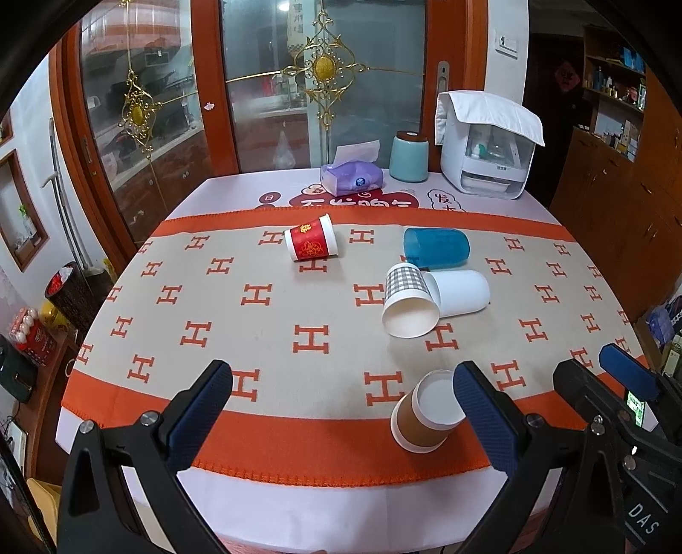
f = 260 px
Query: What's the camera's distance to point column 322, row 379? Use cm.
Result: 29.9
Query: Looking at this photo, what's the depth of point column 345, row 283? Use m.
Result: 0.408
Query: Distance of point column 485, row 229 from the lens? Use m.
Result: 0.518
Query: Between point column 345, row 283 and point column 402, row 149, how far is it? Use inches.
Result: 17.7
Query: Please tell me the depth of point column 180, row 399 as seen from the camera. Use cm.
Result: 7.6
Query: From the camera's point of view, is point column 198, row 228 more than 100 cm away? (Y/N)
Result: N
